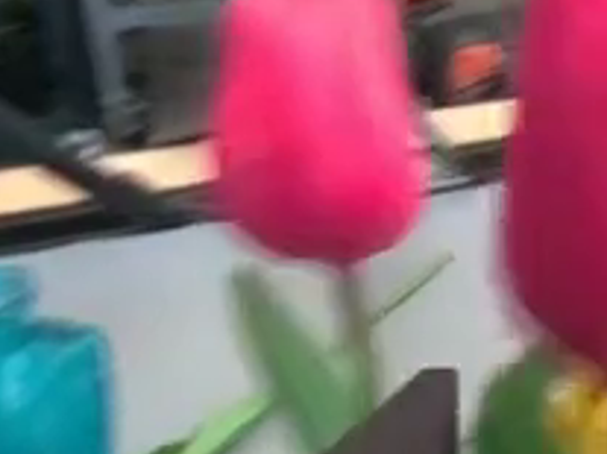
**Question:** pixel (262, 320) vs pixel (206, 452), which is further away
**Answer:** Pixel (206, 452)

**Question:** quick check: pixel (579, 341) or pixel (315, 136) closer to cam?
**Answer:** Pixel (579, 341)

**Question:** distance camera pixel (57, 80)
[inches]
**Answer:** ~112.8 in

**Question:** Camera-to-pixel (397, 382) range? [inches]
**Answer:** ~21.2 in

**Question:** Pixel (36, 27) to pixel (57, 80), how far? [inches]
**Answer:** ~6.0 in

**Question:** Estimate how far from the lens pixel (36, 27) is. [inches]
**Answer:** ~111.7 in

